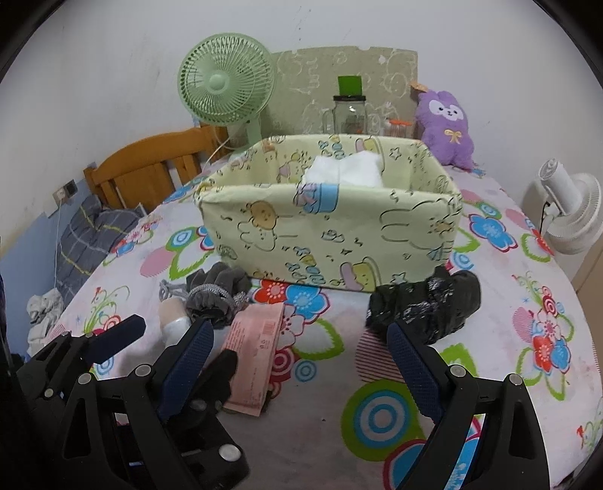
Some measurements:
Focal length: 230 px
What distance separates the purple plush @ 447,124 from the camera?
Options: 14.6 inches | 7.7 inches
14.6 inches
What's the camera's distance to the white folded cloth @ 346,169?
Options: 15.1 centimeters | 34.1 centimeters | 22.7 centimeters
22.7 centimeters
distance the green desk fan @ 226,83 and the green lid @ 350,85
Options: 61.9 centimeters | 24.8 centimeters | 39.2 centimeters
24.8 centimeters
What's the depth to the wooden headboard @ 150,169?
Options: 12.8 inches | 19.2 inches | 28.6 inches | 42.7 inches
28.6 inches
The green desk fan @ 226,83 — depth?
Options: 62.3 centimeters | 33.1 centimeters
33.1 centimeters
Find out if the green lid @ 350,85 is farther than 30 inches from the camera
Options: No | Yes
No
